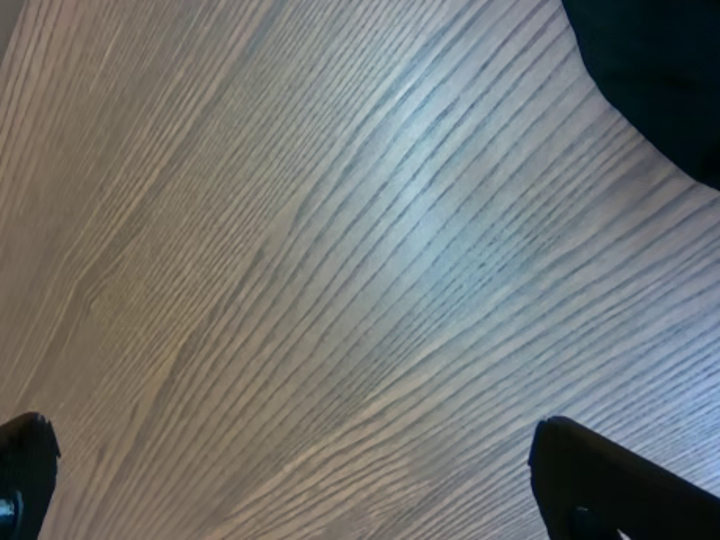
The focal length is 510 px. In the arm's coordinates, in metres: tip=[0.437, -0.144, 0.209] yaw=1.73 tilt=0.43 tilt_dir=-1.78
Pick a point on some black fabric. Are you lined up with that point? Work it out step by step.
Black fabric: pixel (689, 38)
Where the gripper would land: (444, 221)
Gap right in the image ≈ 0.095 m
Gap up in the image ≈ 0.090 m
Image right, in the arm's axes = (cos(yaw), sin(yaw)) = (cos(1.73), sin(1.73)) = (-0.159, 0.987)
Image up, in the arm's axes = (-sin(yaw), cos(yaw)) = (-0.987, -0.159)
Move = gap right × image right + gap up × image up = 0.095 × (-0.159, 0.987) + 0.090 × (-0.987, -0.159) = (-0.104, 0.079) m
New position = tip + move = (0.437, -0.144) + (-0.104, 0.079) = (0.333, -0.065) m
Length of the move = √((-0.104)² + 0.079²) = 0.131 m
Lined up (within 0.02 m)? 0.131 ≥ 0.02, so no
